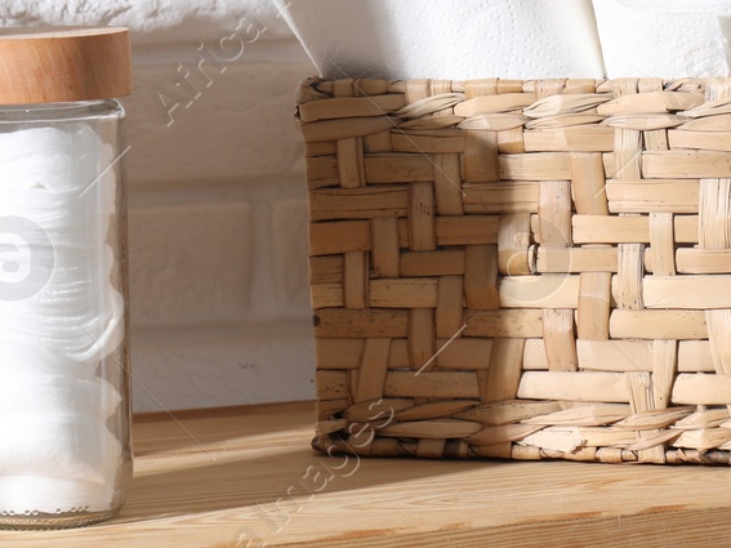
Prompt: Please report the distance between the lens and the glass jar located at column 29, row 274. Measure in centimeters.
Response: Estimated at 98.1 cm.

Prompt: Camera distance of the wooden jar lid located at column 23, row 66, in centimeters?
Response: 97.0 cm, roughly.

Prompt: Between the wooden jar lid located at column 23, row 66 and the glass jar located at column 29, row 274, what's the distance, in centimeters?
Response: They're about 7.6 cm apart.

